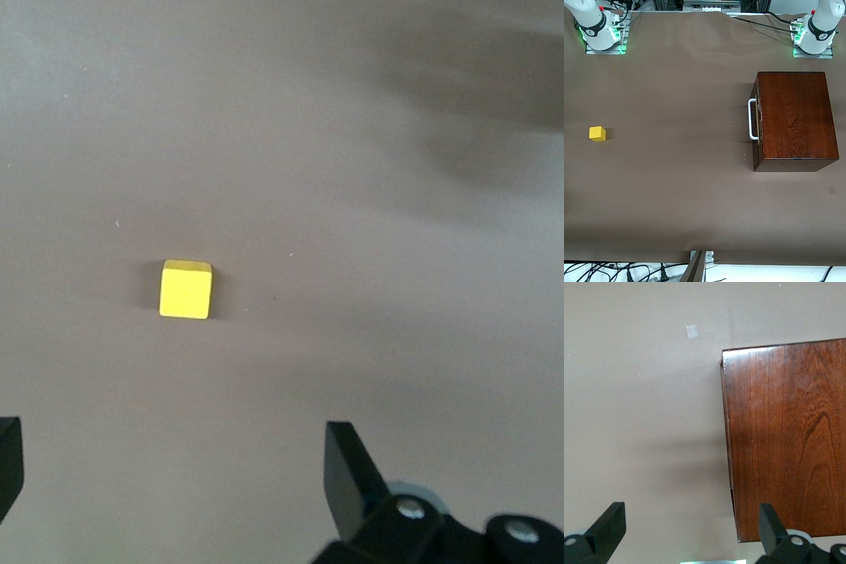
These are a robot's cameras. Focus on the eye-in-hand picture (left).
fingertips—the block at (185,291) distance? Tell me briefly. Around 35.8 cm, I'd say.
